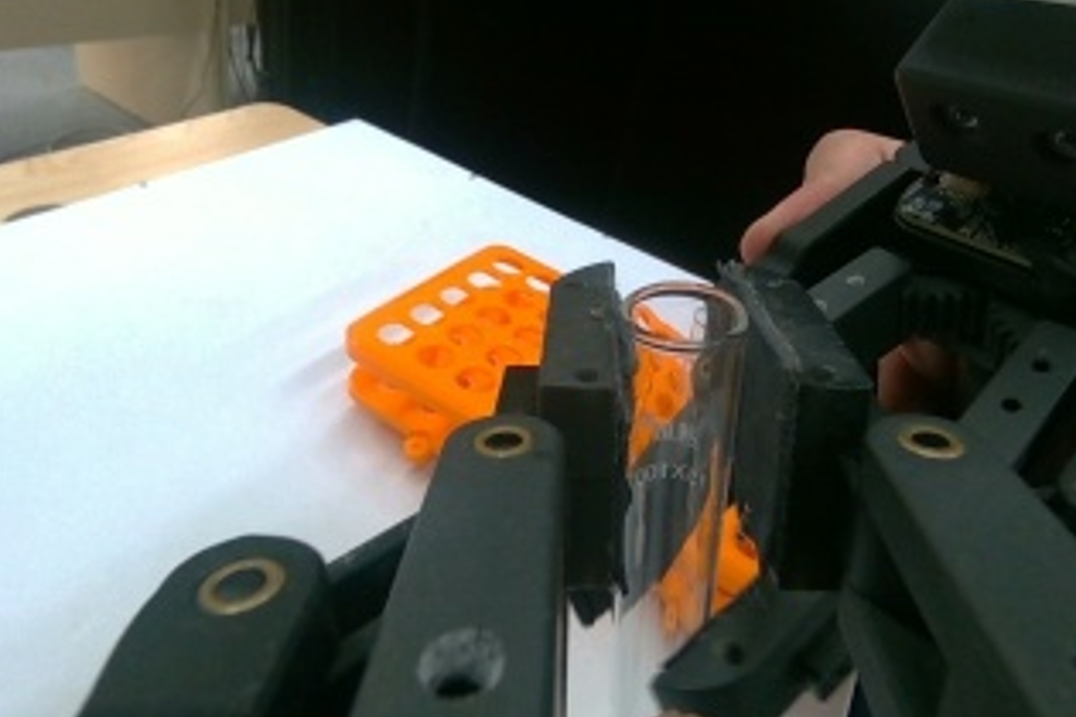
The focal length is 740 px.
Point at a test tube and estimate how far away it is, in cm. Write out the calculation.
Pixel: (688, 315)
Edge pixels: (675, 648), (687, 283)
Span in pixels = √((687 − 675)² + (648 − 283)²) = 365 px
Actual span ≈ 4.7 cm
Distance = focal length × actual span ÷ span in pixels = 740 × 4.7 ÷ 365 = 9.5 cm
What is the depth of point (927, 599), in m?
0.06
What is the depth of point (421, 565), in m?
0.06
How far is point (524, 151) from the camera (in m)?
1.32
